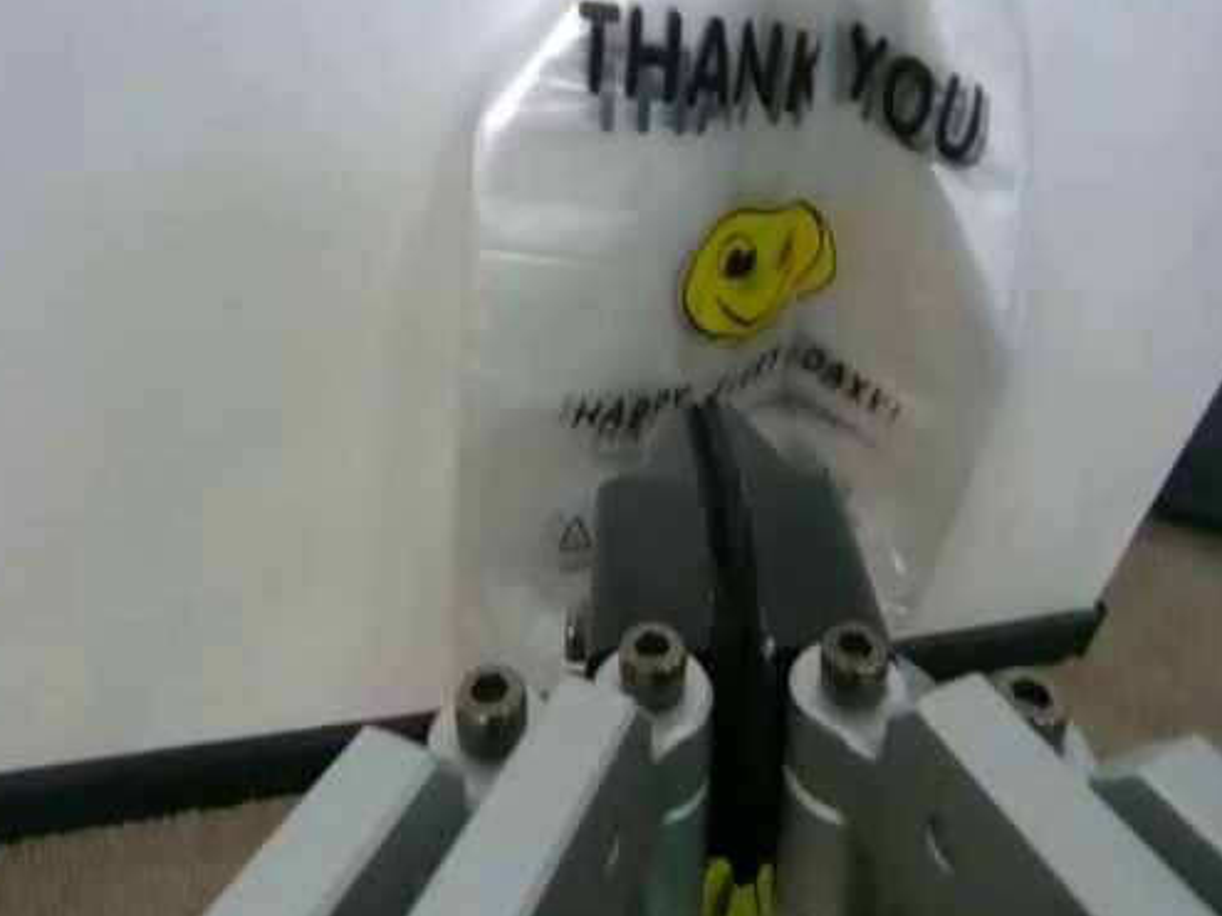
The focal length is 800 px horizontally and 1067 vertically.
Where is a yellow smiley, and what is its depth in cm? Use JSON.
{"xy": [763, 261], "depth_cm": 44.1}
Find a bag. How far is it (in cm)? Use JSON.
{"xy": [750, 164], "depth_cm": 41.0}
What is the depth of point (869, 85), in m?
0.41
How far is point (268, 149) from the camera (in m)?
0.37
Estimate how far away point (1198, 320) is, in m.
0.64
